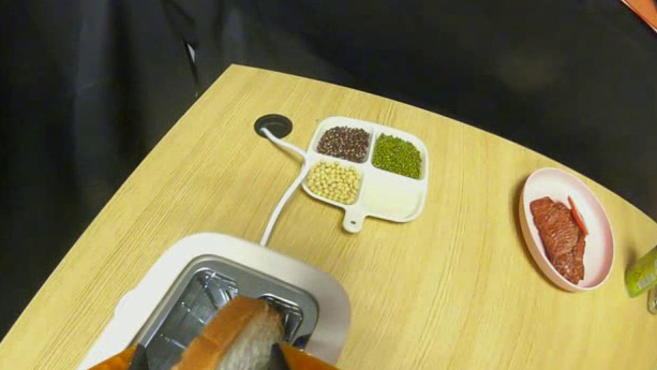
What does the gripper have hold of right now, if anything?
A piece of bread

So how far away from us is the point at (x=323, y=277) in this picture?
approx. 19.4 centimetres

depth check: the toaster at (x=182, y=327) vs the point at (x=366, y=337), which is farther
the point at (x=366, y=337)

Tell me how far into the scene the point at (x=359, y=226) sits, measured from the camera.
approx. 39.2 centimetres

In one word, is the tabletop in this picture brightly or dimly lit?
Brightly

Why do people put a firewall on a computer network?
A firewall filters network traffic to help block unwanted or harmful connections.

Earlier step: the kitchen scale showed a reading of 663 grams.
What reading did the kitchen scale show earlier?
663 grams

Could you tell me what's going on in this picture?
A gripper holds a piece of bread over a toaster on a wooden table, with other food set out in dishes nearby.

